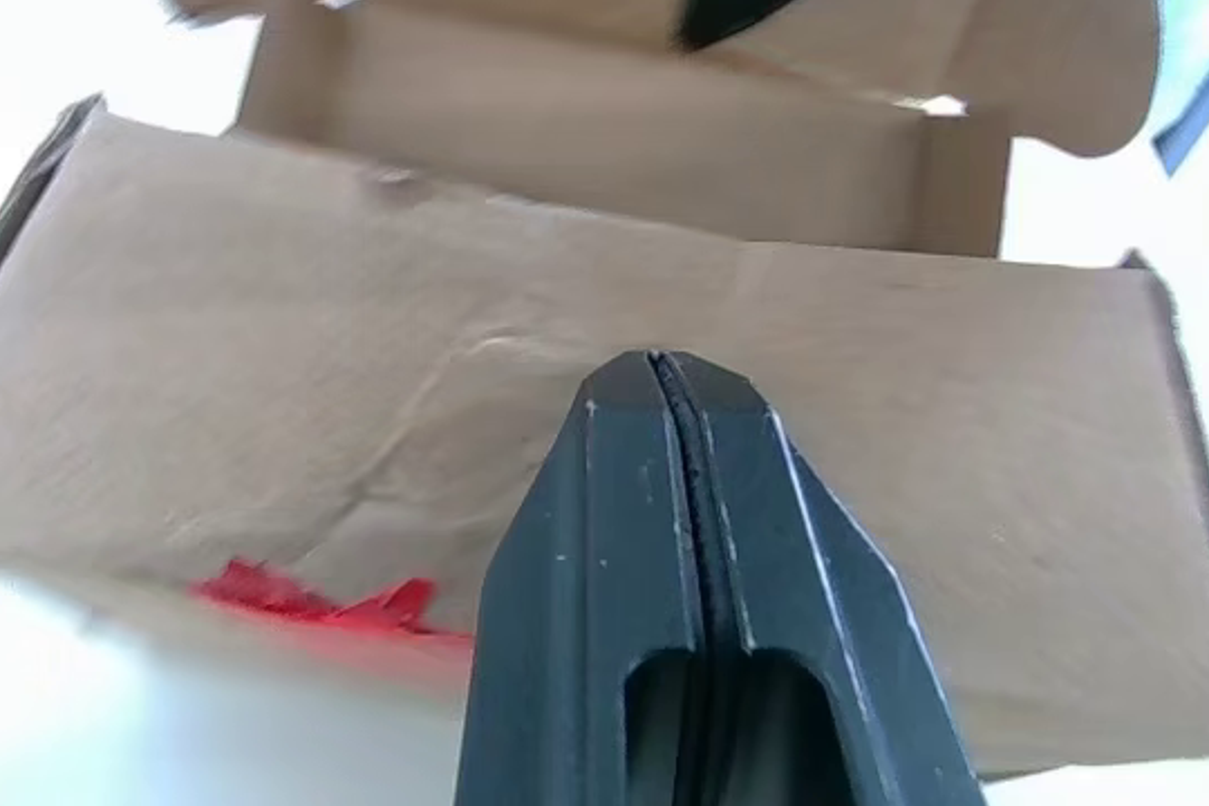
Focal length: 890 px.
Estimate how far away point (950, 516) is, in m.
0.103
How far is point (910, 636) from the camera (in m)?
0.061
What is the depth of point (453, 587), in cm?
9.2
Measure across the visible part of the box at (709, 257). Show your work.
Physical span ≈ 15.5 cm
Edge pixels: (38, 155), (1171, 328)
Apparent span = √((1171 − 38)² + (328 − 155)²) = 1146 px
